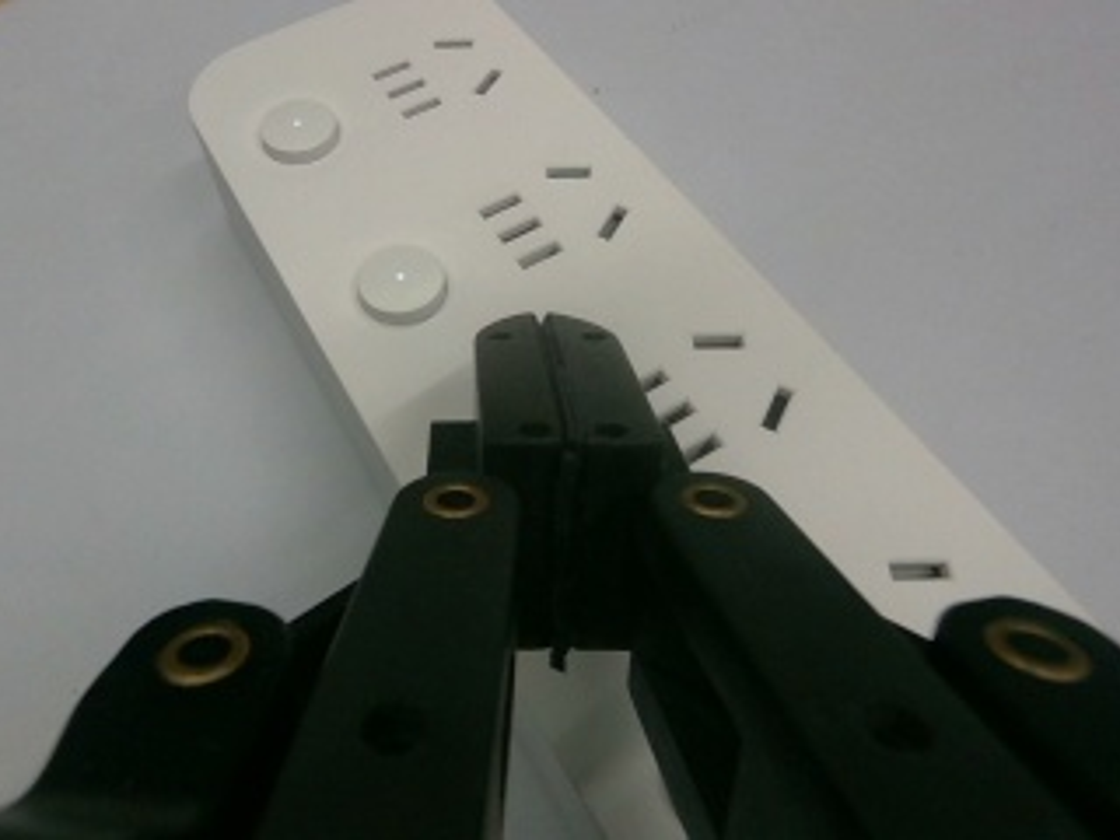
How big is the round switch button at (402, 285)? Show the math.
Actual size ≈ 1.4 cm
Endpoints: (358, 285), (446, 285)
Apparent size = 446 - 358 = 88 px
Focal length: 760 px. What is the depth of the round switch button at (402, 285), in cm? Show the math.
Distance = focal length · actual size / apparent size = 760 · 1.4 / 88 = 12.1 cm
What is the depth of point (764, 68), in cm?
19.6
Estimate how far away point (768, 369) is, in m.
0.114
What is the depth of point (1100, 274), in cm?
16.1
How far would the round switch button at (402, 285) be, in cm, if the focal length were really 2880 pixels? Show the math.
Distance = focal length · actual size / apparent size = 2880 · 1.4 / 88 = 45.8 cm
